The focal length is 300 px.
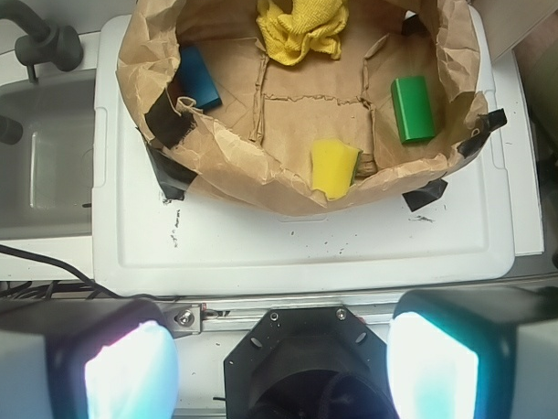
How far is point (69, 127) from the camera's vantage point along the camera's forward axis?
0.372m

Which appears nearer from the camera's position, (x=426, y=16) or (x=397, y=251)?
(x=426, y=16)

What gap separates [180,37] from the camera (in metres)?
0.299

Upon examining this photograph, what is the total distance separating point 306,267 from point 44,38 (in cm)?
35.6

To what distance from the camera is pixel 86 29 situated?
0.322 metres

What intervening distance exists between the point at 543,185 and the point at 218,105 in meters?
0.356

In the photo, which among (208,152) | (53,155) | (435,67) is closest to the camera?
(208,152)

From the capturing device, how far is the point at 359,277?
287mm

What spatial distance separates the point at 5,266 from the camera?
0.295 m

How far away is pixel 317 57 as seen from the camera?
30.9cm

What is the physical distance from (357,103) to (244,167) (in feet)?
0.605

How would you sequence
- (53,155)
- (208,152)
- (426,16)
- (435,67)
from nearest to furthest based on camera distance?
(208,152), (426,16), (435,67), (53,155)

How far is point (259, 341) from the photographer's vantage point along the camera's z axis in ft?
0.848

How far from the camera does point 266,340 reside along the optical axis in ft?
0.848

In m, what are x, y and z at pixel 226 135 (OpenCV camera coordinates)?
(-0.031, -0.043, 0.174)

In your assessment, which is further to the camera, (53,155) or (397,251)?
(53,155)

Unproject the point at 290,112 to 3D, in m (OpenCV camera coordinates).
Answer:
(0.012, -0.097, 0.304)

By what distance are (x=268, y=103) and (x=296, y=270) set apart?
167 mm

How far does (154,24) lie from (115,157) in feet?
0.487

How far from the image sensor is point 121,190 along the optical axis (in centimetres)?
29.5

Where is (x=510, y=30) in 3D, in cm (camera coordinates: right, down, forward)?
(22.5, -17.3, 27.0)

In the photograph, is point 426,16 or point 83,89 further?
point 83,89

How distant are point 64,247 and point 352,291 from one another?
0.969ft
